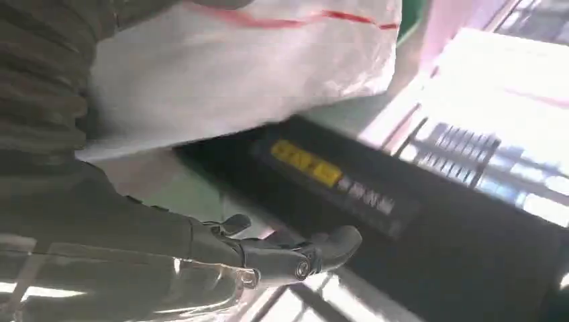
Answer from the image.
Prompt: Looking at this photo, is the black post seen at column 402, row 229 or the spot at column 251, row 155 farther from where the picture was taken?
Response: spot at column 251, row 155

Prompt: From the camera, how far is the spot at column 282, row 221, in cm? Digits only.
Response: 29.0

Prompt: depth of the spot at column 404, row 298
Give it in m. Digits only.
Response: 0.226

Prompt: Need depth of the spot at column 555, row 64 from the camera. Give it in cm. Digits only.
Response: 282.6

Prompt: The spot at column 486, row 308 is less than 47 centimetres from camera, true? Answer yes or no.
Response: yes

